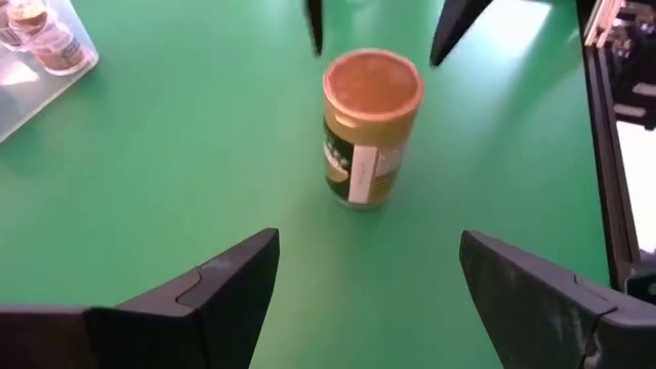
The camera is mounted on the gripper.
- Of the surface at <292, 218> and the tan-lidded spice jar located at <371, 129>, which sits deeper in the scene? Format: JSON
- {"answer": "surface at <292, 218>"}
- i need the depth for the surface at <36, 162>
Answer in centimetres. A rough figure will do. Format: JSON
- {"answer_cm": 29}
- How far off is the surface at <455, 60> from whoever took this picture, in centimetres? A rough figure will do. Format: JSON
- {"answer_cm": 37}
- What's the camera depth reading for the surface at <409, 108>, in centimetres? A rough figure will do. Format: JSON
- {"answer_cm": 19}
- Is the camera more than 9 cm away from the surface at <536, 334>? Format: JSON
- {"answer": false}
